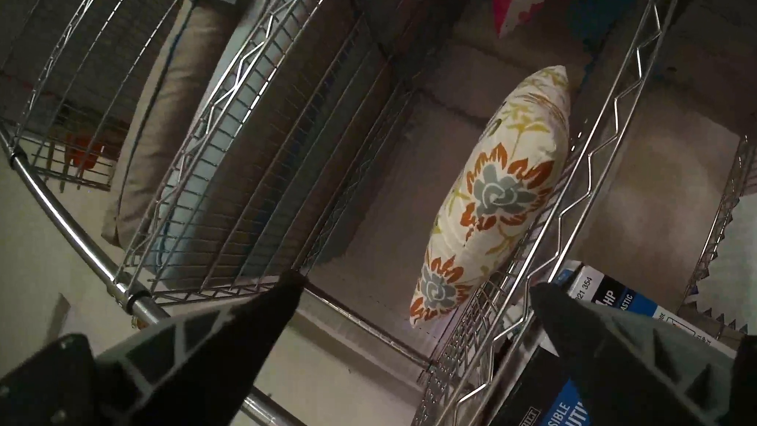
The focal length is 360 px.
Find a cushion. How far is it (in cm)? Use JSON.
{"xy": [503, 187], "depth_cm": 32.9}
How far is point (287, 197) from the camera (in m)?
0.598
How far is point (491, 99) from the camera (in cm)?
92.1
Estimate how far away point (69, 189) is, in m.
1.023
